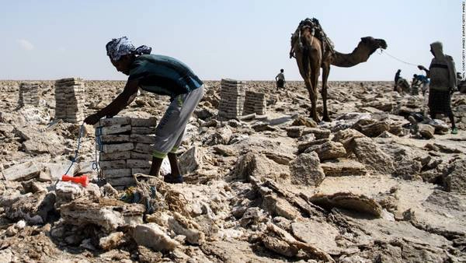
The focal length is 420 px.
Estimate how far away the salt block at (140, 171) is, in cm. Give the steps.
Edge pixels: (131, 171), (149, 171)
Physical size ≈ 19.5 cm
Apparent size = 149 − 131 = 18 px
Depth = focal length × physical size / apparent size = 420 × 19.5 / 18 = 455.0 cm
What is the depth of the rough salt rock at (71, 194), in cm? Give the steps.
Edge pixels: (55, 202), (84, 188)
Physical size ≈ 26.4 cm
Apparent size = √((84 − 55)² + (202 − 188)²) = 32 px
Depth = focal length × physical size / apparent size = 420 × 26.4 / 32 = 346.5 cm
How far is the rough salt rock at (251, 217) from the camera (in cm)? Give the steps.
Edge pixels: (239, 222), (266, 213)
Physical size ≈ 24.7 cm
Apparent size = √((266 − 239)² + (222 − 213)²) = 28 px
Depth = focal length × physical size / apparent size = 420 × 24.7 / 28 = 370.5 cm
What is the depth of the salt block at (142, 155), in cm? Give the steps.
Edge pixels: (130, 155), (151, 157)
Physical size ≈ 23.2 cm
Apparent size = √((151 − 130)² + (157 − 155)²) = 21 px
Depth = focal length × physical size / apparent size = 420 × 23.2 / 21 = 464.0 cm
